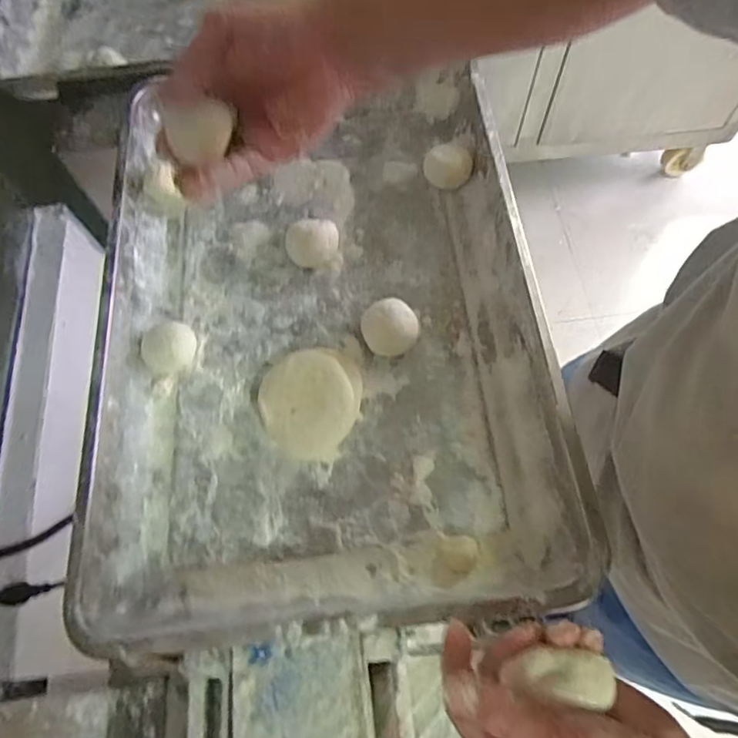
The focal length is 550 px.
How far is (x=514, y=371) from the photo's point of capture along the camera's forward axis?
50.6 cm

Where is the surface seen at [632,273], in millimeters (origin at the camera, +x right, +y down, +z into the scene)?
(743, -269, 1553)

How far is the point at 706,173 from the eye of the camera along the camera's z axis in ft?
5.367

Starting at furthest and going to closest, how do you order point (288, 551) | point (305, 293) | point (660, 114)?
point (660, 114), point (305, 293), point (288, 551)

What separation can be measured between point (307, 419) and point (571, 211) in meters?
1.455

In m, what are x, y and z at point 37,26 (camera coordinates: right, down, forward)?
(-0.442, -0.457, 0.734)

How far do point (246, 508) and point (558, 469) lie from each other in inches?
10.14

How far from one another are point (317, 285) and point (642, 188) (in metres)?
1.499

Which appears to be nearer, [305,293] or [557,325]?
[305,293]

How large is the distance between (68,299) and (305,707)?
103.8 cm

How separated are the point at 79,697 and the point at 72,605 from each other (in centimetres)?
6.4

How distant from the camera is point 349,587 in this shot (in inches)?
16.87

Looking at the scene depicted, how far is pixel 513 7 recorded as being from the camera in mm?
345

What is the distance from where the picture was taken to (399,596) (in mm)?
414

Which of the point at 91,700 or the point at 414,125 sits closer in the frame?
the point at 91,700

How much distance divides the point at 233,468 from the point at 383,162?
367mm

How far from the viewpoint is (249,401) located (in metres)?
0.505

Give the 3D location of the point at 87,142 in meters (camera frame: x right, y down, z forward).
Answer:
(-0.348, -0.280, 0.680)

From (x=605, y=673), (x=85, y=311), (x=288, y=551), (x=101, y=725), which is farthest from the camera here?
(x=85, y=311)

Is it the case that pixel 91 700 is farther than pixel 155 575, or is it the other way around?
pixel 155 575

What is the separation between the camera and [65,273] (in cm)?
116.4

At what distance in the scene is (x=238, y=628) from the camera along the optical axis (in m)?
0.389

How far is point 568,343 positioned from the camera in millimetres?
1484
